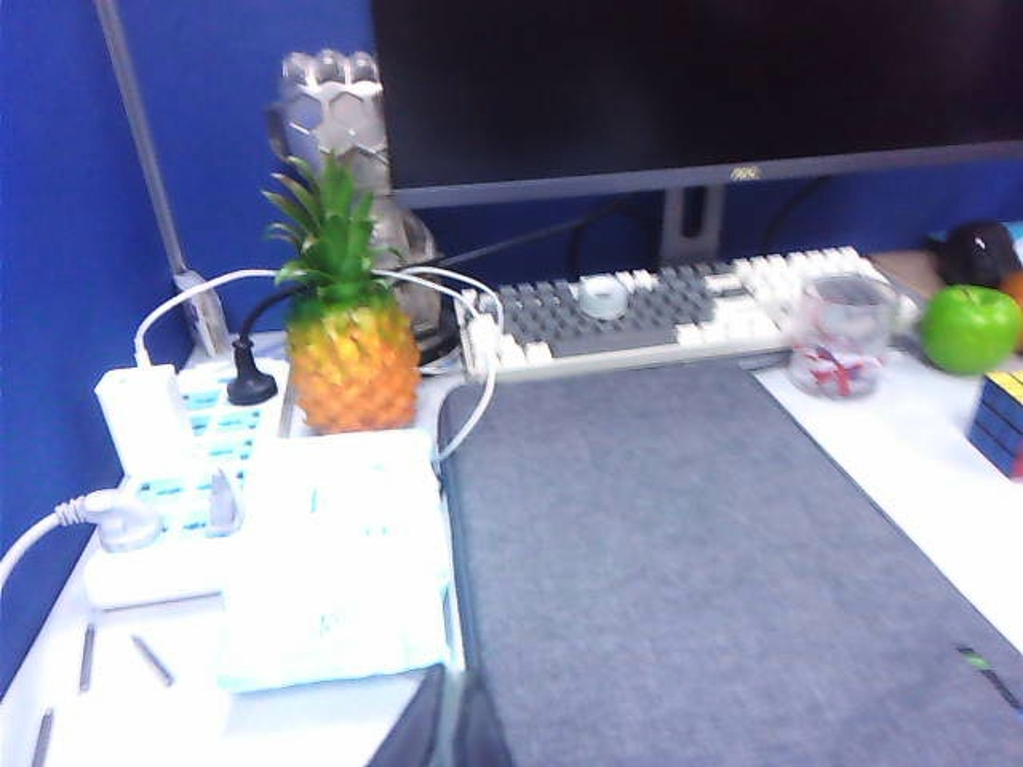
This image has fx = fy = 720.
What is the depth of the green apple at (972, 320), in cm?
63.1
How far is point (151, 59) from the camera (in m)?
0.613
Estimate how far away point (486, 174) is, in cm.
60.7
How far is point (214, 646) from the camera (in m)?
0.415
